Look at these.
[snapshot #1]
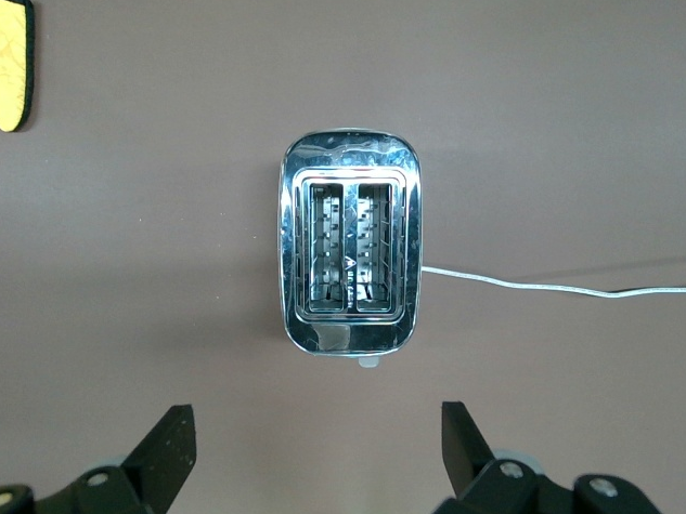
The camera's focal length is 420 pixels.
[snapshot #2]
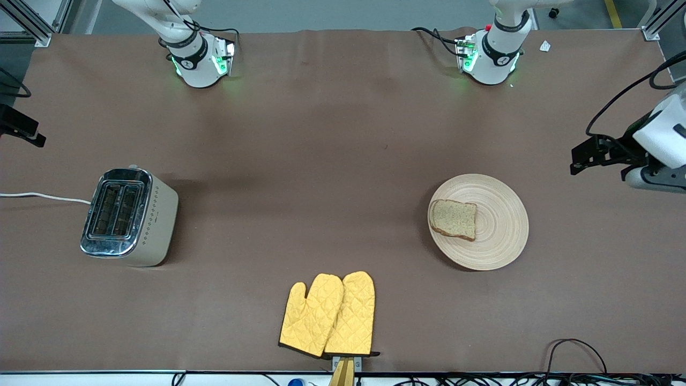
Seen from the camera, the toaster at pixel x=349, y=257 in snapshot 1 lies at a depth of 46 centimeters.
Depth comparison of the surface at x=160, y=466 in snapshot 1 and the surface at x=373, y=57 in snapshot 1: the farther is the surface at x=373, y=57 in snapshot 1.
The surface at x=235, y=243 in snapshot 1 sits 63 centimeters from the camera.
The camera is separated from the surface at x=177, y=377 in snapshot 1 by 66 centimeters.
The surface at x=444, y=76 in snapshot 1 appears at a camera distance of 60 centimeters.
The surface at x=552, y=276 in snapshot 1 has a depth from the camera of 64 centimeters.
